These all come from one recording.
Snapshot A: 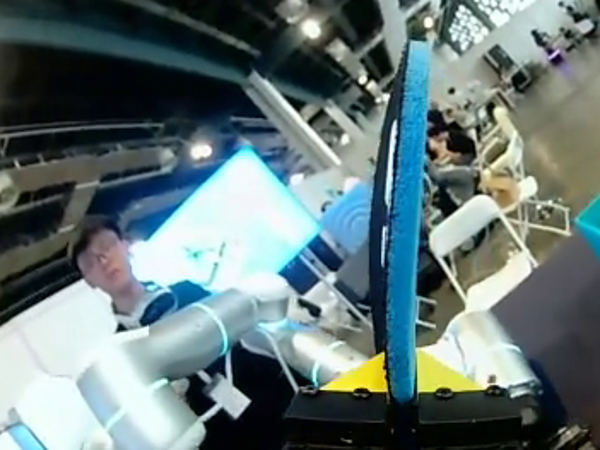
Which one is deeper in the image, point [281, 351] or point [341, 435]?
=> I'd go with point [281, 351].
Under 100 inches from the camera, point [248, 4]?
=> nope
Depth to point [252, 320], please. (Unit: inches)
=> Around 26.4 inches.
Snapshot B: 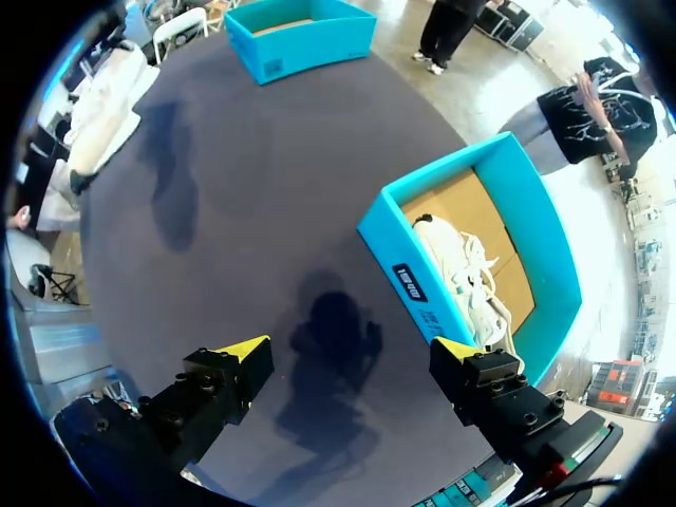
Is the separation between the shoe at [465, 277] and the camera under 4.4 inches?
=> nope
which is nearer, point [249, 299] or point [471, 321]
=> That would be point [471, 321].
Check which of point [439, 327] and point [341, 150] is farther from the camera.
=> Point [341, 150], it's more distant.
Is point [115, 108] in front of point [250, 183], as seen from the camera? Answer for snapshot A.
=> nope
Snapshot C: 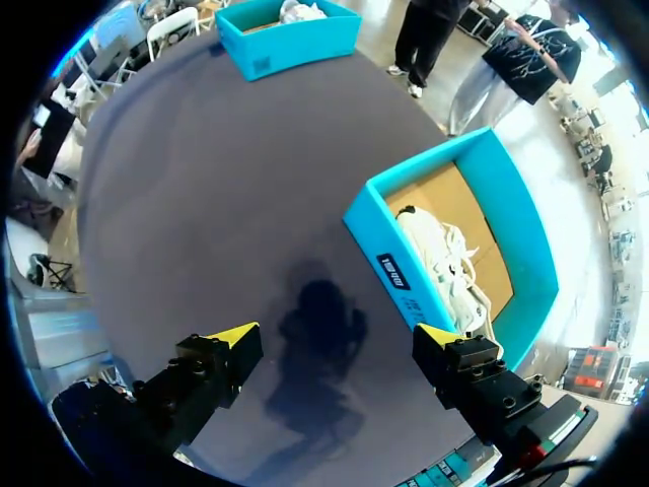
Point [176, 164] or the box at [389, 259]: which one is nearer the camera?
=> Going with the box at [389, 259].
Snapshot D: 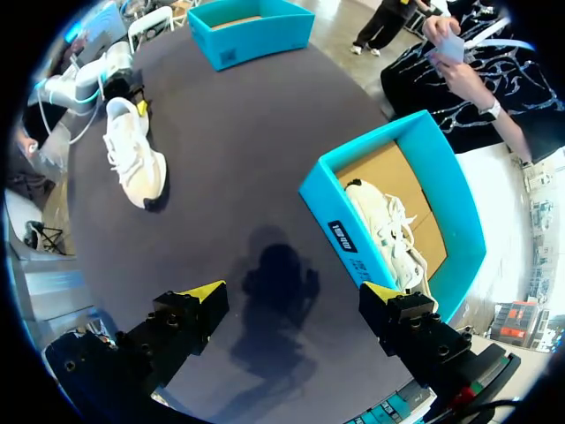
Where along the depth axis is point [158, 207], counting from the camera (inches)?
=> About 11.9 inches.
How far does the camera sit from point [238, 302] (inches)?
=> The depth is 12.1 inches.
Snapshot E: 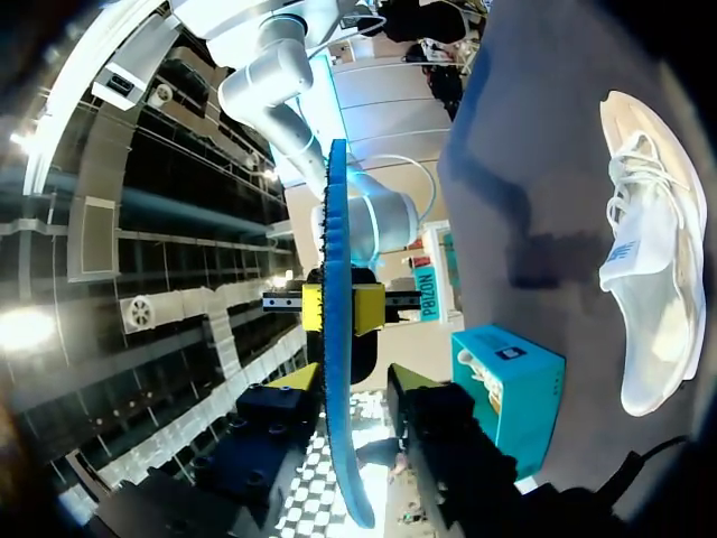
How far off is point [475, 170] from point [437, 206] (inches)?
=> 63.0 inches
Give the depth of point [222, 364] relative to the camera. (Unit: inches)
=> I'd estimate 172.5 inches.
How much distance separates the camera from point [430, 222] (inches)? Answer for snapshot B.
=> 11.8 inches from the camera.
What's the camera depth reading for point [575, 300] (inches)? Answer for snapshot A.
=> 21.3 inches, roughly.
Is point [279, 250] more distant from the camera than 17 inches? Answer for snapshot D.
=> nope
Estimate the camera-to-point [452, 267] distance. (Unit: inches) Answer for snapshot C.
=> 10.6 inches from the camera.
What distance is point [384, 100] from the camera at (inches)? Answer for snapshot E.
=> Roughly 78.9 inches.
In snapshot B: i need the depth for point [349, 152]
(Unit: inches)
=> I'd say 14.3 inches.
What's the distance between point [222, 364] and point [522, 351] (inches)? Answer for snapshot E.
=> Best guess: 217.3 inches.
